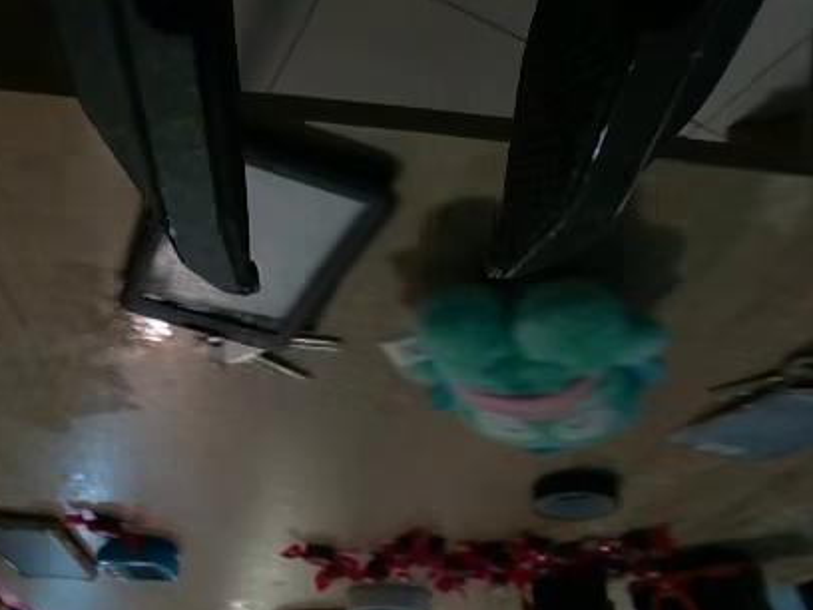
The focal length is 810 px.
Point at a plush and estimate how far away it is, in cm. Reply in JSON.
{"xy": [546, 367], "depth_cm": 25.7}
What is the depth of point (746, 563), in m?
0.561
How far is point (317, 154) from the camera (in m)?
0.235
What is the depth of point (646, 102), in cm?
7.1
